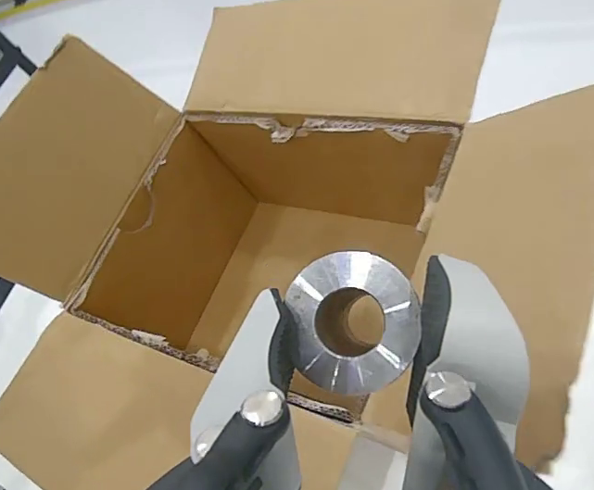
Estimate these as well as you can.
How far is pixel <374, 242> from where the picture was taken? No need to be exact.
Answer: In this image, the depth of pixel <374, 242> is roughly 501 millimeters.
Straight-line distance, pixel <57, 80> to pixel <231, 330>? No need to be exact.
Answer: The distance separating pixel <57, 80> and pixel <231, 330> is roughly 296 millimeters.
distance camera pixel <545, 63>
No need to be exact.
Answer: From the look of it, pixel <545, 63> is 1314 millimeters from the camera.
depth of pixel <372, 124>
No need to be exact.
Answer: Pixel <372, 124> appears at a camera distance of 376 millimeters.
